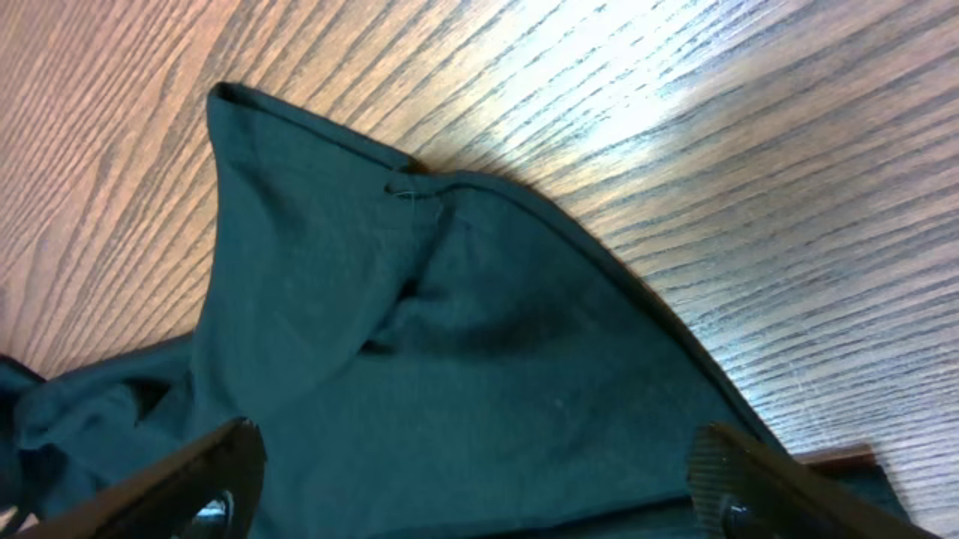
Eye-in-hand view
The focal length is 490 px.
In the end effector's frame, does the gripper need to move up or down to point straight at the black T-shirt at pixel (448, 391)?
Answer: Down
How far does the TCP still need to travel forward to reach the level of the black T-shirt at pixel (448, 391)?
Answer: About 10.1 cm
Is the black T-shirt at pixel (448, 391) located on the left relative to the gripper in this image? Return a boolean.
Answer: True
